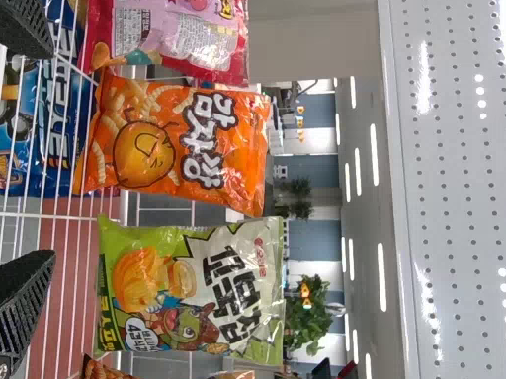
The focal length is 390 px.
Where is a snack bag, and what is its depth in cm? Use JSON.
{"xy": [182, 288], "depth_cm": 43.2}
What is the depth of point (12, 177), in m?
0.447
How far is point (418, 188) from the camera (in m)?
0.441
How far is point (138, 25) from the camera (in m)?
0.439
